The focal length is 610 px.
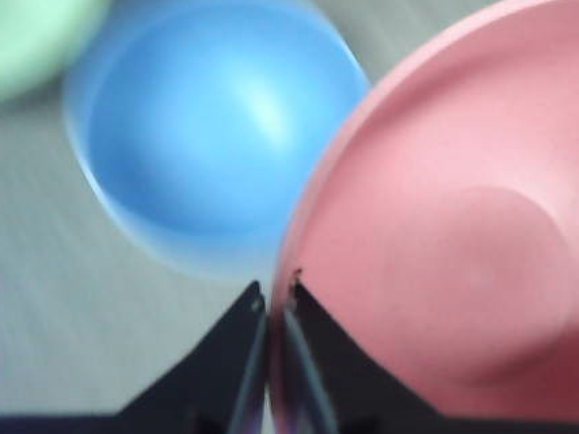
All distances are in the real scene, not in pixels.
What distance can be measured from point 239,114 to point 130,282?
0.115 metres

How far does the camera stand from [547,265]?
18.1 centimetres

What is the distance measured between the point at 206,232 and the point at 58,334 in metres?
0.100

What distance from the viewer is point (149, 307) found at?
345 millimetres

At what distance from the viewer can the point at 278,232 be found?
316 mm

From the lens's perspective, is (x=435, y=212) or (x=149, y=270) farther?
(x=149, y=270)

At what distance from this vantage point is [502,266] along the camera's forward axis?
0.180 metres

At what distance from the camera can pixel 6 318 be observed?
0.326m

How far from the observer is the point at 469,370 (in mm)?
179

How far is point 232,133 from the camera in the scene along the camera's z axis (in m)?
0.358

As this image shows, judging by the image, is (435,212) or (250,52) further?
(250,52)

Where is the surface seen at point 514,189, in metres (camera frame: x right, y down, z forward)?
(0.065, -0.008, 0.179)

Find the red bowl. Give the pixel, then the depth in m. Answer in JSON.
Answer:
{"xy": [509, 250], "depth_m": 0.180}

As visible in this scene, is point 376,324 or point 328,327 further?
point 376,324

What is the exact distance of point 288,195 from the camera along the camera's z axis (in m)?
0.339

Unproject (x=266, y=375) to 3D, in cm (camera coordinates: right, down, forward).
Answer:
(-0.4, 3.0, 11.7)

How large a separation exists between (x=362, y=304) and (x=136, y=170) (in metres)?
0.189

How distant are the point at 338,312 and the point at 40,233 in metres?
0.231
